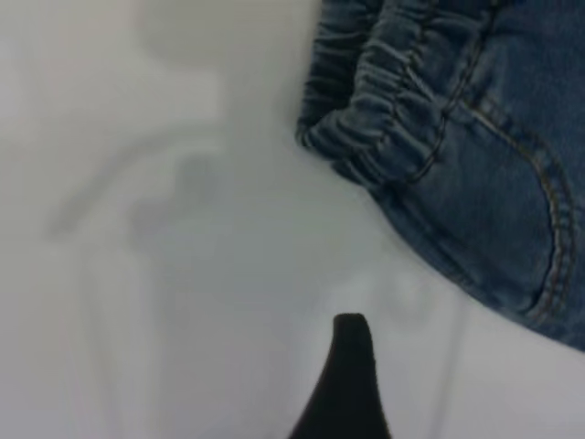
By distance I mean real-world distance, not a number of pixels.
- how far the spot at pixel (x=216, y=277) from the spot at pixel (x=184, y=173)
- 44 mm.
- Where along the depth axis is the spot at pixel (x=207, y=100), counting from the camera?
- 219 mm.
- From where this photo was taken, how far away is the spot at pixel (x=184, y=173)?
- 223 mm.
- Depth reading at the spot at pixel (x=105, y=146)?
- 218 mm.
